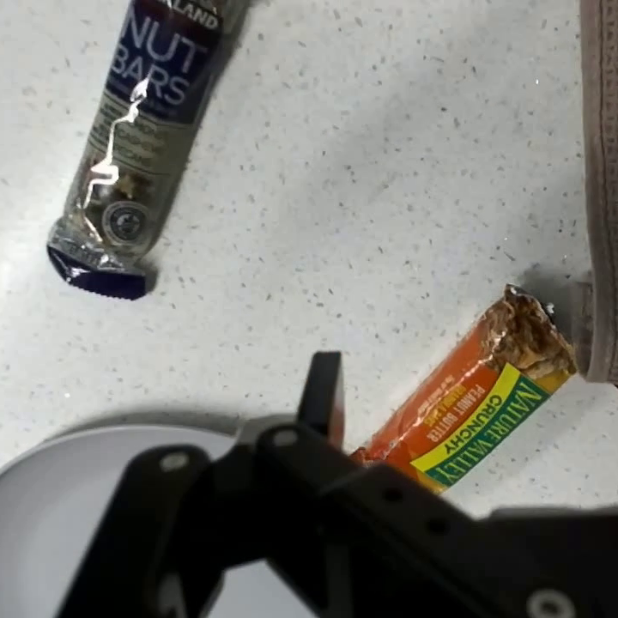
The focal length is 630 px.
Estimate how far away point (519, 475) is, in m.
0.314
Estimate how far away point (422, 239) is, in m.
0.272
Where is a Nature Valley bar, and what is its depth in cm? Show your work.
Position in the image: (470, 402)
Edges: (437, 367), (509, 433)
Apparent size = √((509 - 437)² + (433 - 367)²) = 98 px
Real size ≈ 4.3 cm
Depth = focal length · real size / apparent size = 630 · 4.3 / 98 = 27.6 cm
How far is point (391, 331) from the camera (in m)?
0.289
